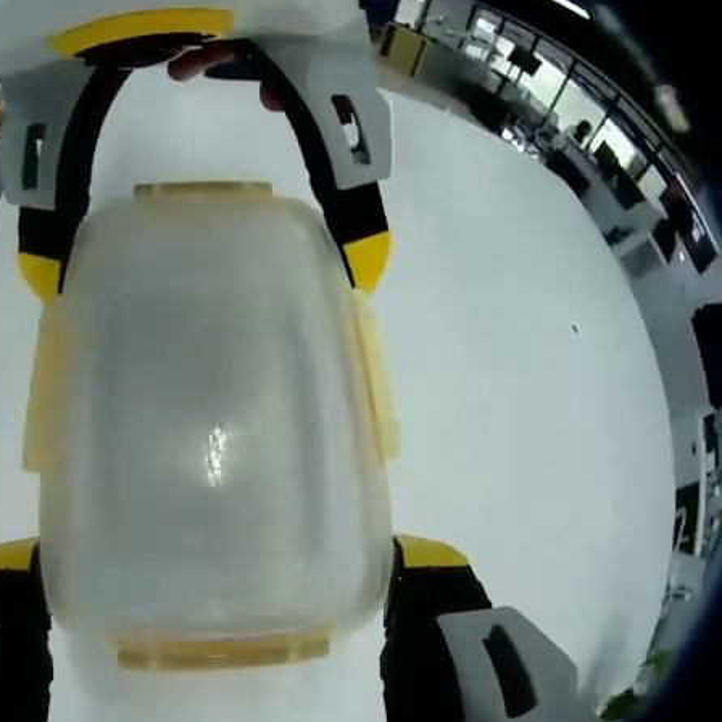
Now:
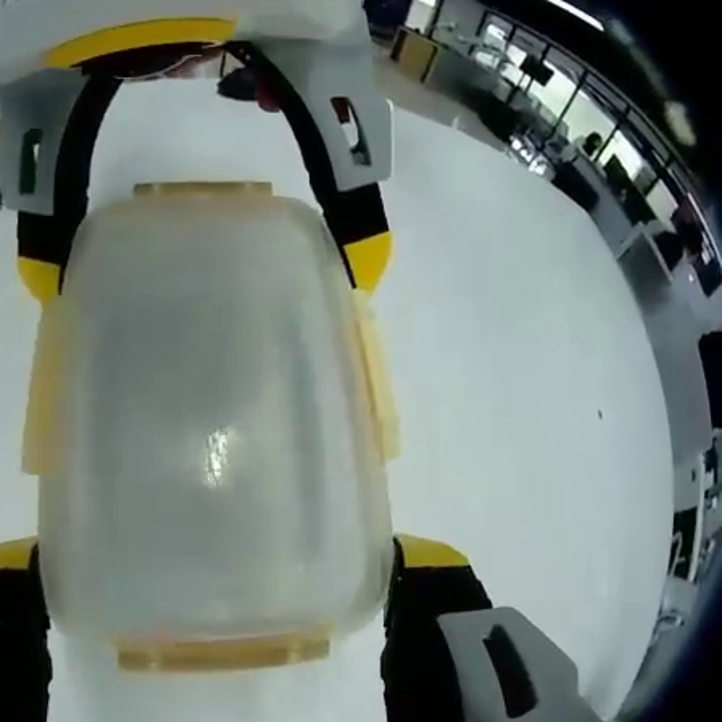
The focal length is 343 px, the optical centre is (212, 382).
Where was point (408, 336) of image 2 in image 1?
hidden
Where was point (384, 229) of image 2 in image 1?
on the gripper
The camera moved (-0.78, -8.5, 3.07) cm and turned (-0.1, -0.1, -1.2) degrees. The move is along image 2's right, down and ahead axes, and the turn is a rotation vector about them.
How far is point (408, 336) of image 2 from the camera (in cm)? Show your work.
Same point in image 1: hidden, so can't triangulate
Estimated depth ≈ 19.4 cm
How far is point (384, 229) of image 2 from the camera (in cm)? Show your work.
Same point in image 1: it moves with the camera, so can't triangulate
Estimated depth ≈ 10.5 cm
